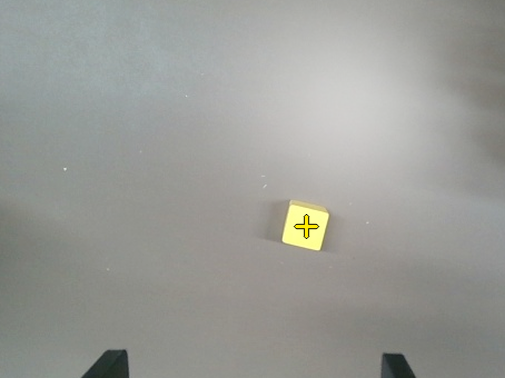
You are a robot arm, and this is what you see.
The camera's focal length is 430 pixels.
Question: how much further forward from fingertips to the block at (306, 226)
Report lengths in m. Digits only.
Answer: 0.376

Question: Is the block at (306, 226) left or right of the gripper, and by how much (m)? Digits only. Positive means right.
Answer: 0.038

